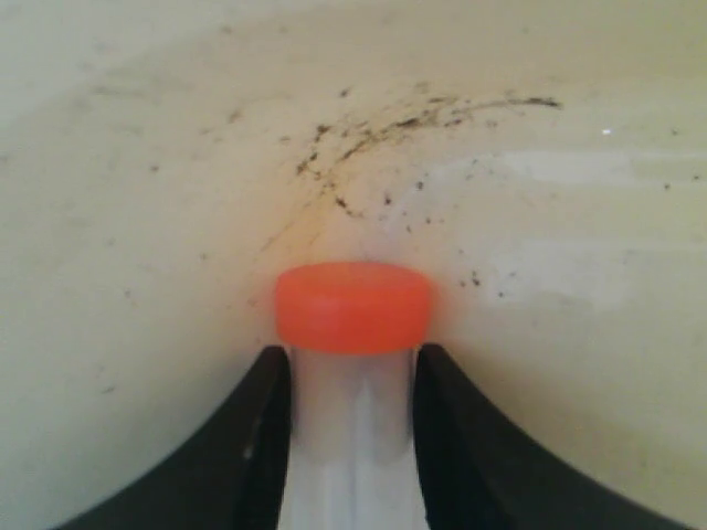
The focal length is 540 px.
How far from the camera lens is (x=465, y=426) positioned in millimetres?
85

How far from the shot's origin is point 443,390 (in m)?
0.096

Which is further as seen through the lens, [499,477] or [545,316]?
[545,316]

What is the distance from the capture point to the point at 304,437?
113 millimetres

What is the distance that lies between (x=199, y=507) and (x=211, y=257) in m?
0.061

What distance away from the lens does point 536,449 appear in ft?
0.258

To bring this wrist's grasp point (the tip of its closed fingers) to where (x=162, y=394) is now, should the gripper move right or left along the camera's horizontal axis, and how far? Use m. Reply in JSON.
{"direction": "left", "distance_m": 0.042}

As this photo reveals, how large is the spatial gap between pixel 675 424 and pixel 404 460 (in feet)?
0.169

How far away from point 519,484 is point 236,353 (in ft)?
0.236

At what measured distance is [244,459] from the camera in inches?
2.95

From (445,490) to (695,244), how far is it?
6.2 centimetres

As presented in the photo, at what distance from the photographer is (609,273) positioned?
103 millimetres

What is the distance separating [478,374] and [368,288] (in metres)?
0.032

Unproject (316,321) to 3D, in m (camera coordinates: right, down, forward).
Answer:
(-0.007, 0.015, 0.102)

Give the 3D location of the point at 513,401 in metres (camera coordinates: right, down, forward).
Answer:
(0.033, 0.033, 0.112)

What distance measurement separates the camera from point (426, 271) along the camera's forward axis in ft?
0.377

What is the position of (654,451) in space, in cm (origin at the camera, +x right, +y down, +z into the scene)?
(5.7, 3.9, 10.3)

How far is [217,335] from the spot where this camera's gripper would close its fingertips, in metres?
0.031

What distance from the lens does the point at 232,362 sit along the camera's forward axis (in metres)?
0.124

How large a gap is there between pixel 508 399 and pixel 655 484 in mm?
30

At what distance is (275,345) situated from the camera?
12.3 cm

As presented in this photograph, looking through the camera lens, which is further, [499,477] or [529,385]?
[529,385]

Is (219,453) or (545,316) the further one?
(545,316)

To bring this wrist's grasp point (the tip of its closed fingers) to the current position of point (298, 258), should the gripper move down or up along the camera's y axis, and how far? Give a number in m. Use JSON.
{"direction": "up", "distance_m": 0.028}

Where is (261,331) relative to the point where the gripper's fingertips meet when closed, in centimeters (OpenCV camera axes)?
(-2.0, -1.1, 0.3)
